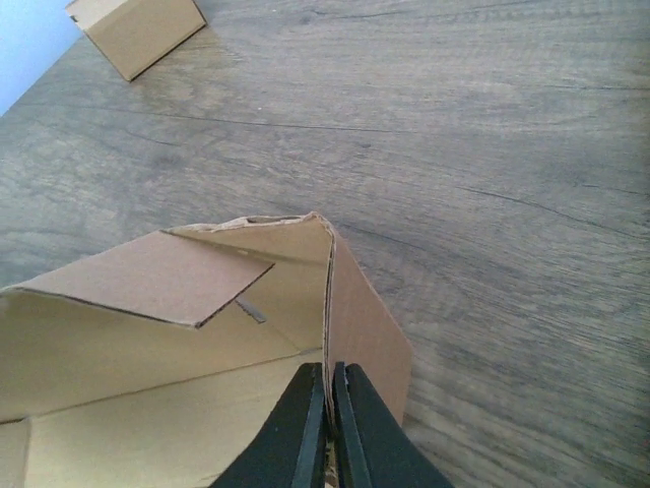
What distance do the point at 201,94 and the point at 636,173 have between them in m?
0.342

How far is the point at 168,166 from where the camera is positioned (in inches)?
13.09

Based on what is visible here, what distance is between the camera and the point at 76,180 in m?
0.368

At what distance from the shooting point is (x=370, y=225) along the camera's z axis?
236 millimetres

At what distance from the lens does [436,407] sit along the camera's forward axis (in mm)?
175

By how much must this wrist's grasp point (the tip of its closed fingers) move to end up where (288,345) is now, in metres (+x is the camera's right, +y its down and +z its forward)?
(-0.018, 0.013, 0.092)

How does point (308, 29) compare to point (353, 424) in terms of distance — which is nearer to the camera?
point (353, 424)

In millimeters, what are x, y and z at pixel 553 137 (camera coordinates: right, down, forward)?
(132, -61, 226)

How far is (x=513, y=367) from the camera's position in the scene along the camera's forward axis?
174 millimetres

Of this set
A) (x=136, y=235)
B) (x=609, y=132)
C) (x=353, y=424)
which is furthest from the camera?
(x=136, y=235)

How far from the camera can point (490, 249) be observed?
0.205 metres

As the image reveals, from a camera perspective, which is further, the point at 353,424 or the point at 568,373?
the point at 568,373

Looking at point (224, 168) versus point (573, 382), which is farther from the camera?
point (224, 168)

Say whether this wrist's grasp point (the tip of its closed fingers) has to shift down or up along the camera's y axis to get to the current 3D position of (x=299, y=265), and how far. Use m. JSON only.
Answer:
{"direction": "up", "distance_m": 0.027}

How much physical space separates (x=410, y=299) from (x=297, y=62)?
248 mm

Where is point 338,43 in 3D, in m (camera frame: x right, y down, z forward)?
(0.014, -0.175, 0.344)

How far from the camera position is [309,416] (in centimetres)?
7.0

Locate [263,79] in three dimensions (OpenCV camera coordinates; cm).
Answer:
(-5.3, -14.6, 35.2)

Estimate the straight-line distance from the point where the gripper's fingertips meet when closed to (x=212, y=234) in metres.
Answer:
0.055

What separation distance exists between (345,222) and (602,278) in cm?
13.4

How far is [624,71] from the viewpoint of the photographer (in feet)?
0.766

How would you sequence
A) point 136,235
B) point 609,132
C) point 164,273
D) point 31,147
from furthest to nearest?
1. point 31,147
2. point 136,235
3. point 609,132
4. point 164,273

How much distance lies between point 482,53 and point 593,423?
0.241 m

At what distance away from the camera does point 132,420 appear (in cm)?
20.6

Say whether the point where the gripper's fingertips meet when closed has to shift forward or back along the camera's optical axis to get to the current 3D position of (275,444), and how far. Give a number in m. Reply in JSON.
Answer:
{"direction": "back", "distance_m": 0.037}

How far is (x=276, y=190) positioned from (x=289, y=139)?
48mm

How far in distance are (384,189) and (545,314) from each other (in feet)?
0.372
